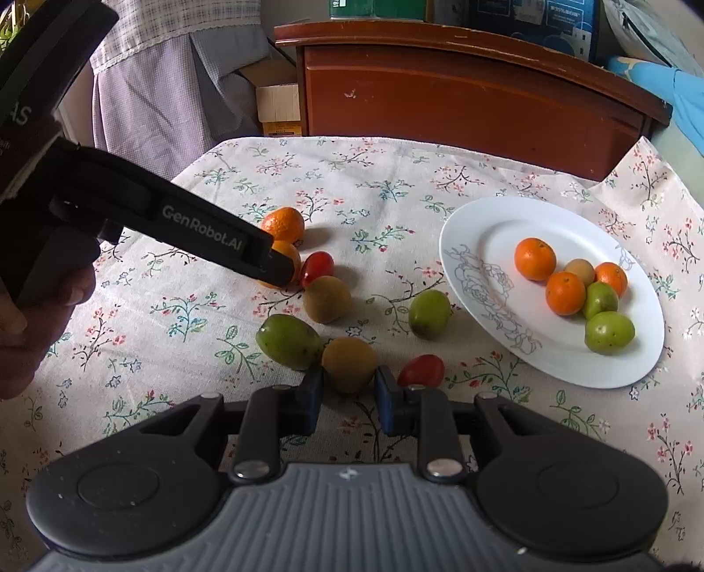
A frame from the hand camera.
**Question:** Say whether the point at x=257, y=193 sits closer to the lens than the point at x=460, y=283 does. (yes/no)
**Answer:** No

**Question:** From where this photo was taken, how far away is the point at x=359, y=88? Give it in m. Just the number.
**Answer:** 0.34

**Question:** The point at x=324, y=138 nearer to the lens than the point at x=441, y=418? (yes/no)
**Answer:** No

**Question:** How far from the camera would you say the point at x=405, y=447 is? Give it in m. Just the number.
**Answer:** 0.15

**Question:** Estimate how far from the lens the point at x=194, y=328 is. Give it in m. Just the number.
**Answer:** 0.20

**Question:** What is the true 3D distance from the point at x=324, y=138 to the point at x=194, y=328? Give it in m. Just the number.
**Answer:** 0.31

